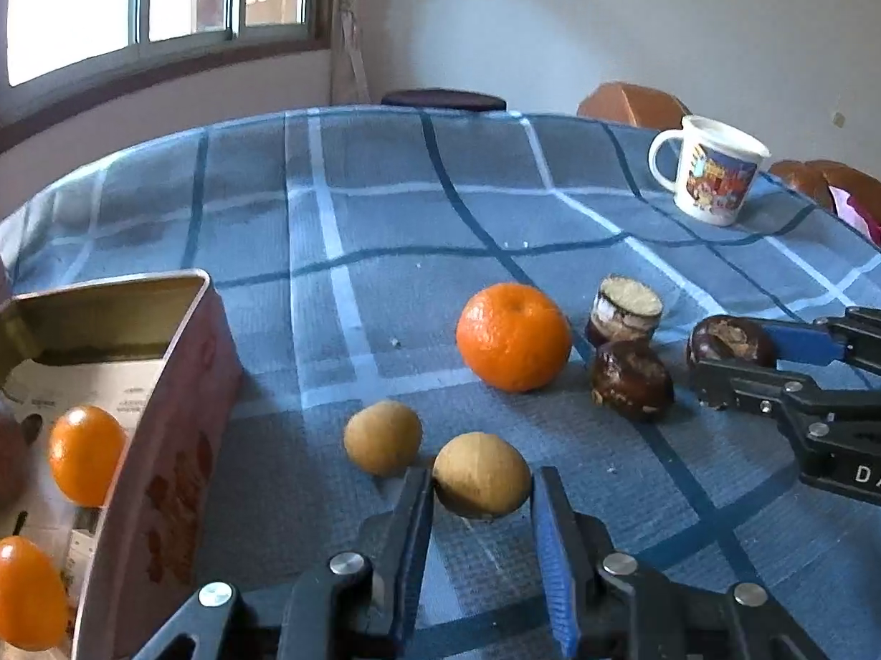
**Question:** What depth would a depth sensor at the camera report for the small orange @ (515, 339)?
**Answer:** 16.7 cm

**Question:** What does the small orange @ (515, 339) measure across?
**Answer:** 4.6 cm

**Question:** What's the camera depth reading for the round brown-topped fruit @ (630, 378)?
**Answer:** 16.5 cm

